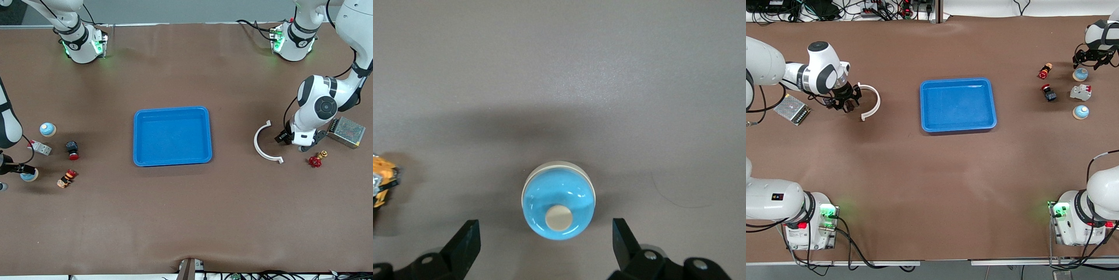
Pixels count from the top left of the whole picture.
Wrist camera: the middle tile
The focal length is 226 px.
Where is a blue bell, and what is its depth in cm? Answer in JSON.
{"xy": [560, 201], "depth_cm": 17.0}
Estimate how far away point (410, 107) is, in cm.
19.0
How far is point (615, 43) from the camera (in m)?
0.185
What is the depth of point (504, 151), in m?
0.198
